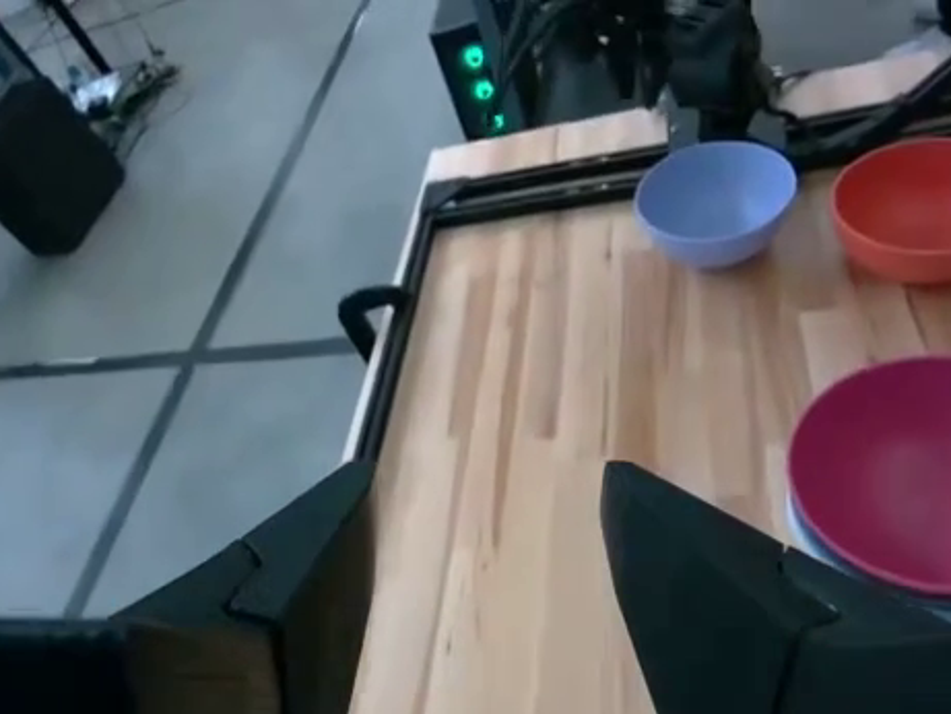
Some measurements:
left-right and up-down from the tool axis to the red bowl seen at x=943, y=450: 12.3 inches right / 5.3 inches down
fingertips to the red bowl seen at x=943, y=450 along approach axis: 11.4 inches
